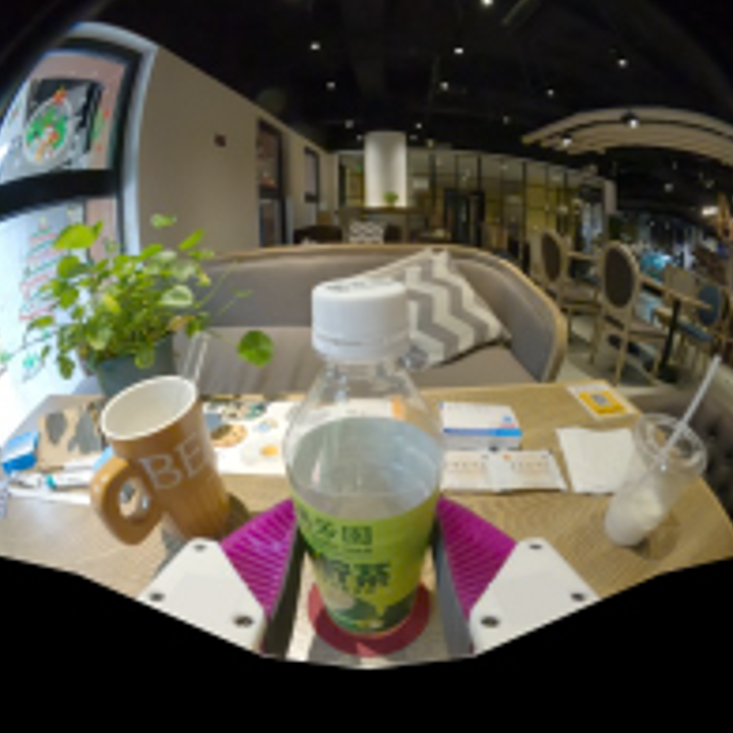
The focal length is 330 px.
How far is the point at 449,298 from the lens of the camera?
3.596ft

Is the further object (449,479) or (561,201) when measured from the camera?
(561,201)

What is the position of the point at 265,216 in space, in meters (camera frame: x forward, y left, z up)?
(3.426, 1.188, 1.757)

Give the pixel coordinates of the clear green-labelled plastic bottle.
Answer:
[366,479]

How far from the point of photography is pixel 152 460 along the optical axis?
0.183 meters

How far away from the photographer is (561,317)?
0.883m

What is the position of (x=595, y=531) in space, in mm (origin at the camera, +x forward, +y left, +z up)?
(223, -218, -157)

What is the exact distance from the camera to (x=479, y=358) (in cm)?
105.3

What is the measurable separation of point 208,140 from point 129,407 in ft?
8.575

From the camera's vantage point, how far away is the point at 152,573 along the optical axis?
0.191 meters

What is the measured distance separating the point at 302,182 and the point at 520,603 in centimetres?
547.4

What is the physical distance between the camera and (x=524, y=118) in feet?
11.245

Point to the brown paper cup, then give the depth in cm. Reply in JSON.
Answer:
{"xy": [159, 452], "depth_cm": 18.5}

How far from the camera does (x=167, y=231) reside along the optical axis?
1.608 meters

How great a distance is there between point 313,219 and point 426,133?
2530mm

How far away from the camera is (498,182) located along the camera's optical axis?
5.058 m

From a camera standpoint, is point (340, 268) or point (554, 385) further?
point (340, 268)

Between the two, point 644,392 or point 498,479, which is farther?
point 644,392

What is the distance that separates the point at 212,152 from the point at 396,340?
2.782 metres
